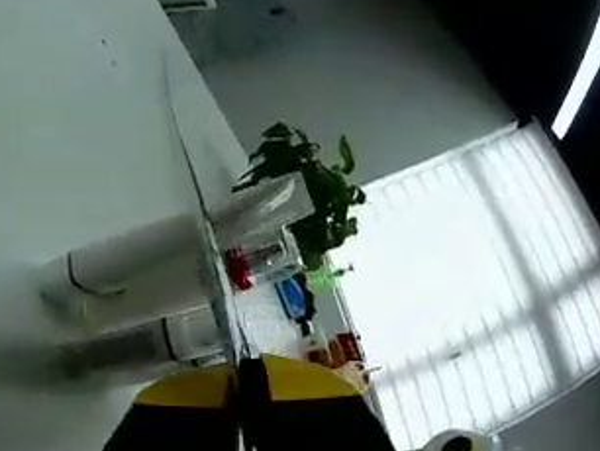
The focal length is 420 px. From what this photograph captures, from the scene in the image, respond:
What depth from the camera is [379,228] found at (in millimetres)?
2620

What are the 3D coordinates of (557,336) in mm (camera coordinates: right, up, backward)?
(1610, -728, -2138)

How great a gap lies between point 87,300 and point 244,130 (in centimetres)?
276.5

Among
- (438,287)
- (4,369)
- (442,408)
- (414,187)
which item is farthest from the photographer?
(414,187)

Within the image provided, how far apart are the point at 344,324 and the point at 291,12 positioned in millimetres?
2544

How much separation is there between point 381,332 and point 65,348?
2314 mm

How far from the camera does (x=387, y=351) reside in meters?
2.346

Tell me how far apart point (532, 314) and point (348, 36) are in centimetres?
245.9

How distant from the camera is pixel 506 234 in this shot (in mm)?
2430

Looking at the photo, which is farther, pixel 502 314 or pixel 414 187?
pixel 414 187

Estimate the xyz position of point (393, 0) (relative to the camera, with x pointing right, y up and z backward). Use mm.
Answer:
(873, 1892, -3146)

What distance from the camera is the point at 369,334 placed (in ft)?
7.889

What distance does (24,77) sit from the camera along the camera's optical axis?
0.281 m

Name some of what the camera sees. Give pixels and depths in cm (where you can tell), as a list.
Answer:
- tube [159, 259]: 23.5 cm
- thin edge-on sheet [199, 214]

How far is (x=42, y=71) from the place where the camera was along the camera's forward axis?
31.3cm

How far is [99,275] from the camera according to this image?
0.768 ft

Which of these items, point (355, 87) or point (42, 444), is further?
point (355, 87)

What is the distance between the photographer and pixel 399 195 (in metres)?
2.668
